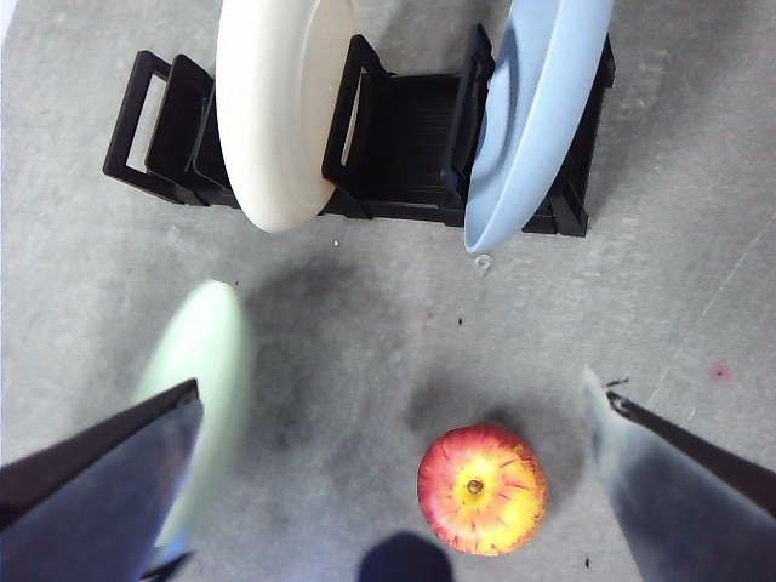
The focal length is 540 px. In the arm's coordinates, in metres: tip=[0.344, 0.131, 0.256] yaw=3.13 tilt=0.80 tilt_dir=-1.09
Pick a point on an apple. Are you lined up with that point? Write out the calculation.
Apple: at (481, 489)
Spot straight below the gripper: (562, 441)
Error right in the image ≈ -0.036 m
Error up in the image ≈ -0.027 m
Image right, in the arm's axes = (cos(yaw), sin(yaw)) = (cos(3.13), sin(3.13)) = (-1.000, 0.012)
Image up, in the arm's axes = (-sin(yaw), cos(yaw)) = (-0.012, -1.000)
Move = error right × image right + error up × image up = -0.036 × (-1.000, 0.012) + (-0.027) × (-0.012, -1.000) = (0.036, 0.027) m
Goal = tip + move = (0.344, 0.131) + (0.036, 0.027) = (0.380, 0.158) m
Length of the move = √(0.036² + 0.027²) = 0.045 m
Lined up (within 0.02 m)? 0.045 ≥ 0.02, so no
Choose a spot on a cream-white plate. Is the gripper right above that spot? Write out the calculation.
Cream-white plate: at (281, 98)
Spot straight below the gripper: (562, 441)
Error right in the image ≈ -0.101 m
Error up in the image ≈ 0.165 m
Image right, in the arm's axes = (cos(yaw), sin(yaw)) = (cos(3.13), sin(3.13)) = (-1.000, 0.012)
Image up, in the arm's axes = (-sin(yaw), cos(yaw)) = (-0.012, -1.000)
Move = error right × image right + error up × image up = -0.101 × (-1.000, 0.012) + 0.165 × (-0.012, -1.000) = (0.099, -0.166) m
Goal = tip + move = (0.344, 0.131) + (0.099, -0.166) = (0.443, -0.035) m
Length of the move = √(0.099² + (-0.166)²) = 0.193 m
Lined up (within 0.02 m)? 0.193 ≥ 0.02, so no
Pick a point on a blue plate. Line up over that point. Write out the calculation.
Blue plate: at (534, 109)
Spot straight below the gripper: (562, 441)
Error right in the image ≈ 0.028 m (as if seen from straight overhead; perspective puts the point's pixel left of the landing spot)
Error up in the image ≈ 0.114 m
Image right, in the arm's axes = (cos(yaw), sin(yaw)) = (cos(3.13), sin(3.13)) = (-1.000, 0.012)
Image up, in the arm's axes = (-sin(yaw), cos(yaw)) = (-0.012, -1.000)
Move = error right × image right + error up × image up = 0.028 × (-1.000, 0.012) + 0.114 × (-0.012, -1.000) = (-0.029, -0.114) m
Goal = tip + move = (0.344, 0.131) + (-0.029, -0.114) = (0.315, 0.017) m
Length of the move = √((-0.029)² + (-0.114)²) = 0.118 m
Already lined up (within 0.02 m)? 0.118 ≥ 0.02, so no
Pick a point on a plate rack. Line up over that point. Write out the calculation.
Plate rack: at (400, 135)
Spot straight below the gripper: (562, 441)
Error right in the image ≈ -0.102 m
Error up in the image ≈ 0.233 m
Image right, in the arm's axes = (cos(yaw), sin(yaw)) = (cos(3.13), sin(3.13)) = (-1.000, 0.012)
Image up, in the arm's axes = (-sin(yaw), cos(yaw)) = (-0.012, -1.000)
Move = error right × image right + error up × image up = -0.102 × (-1.000, 0.012) + 0.233 × (-0.012, -1.000) = (0.099, -0.234) m
Goal = tip + move = (0.344, 0.131) + (0.099, -0.234) = (0.443, -0.103) m
Length of the move = √(0.099² + (-0.234)²) = 0.254 m
Already lined up (within 0.02 m)? 0.254 ≥ 0.02, so no
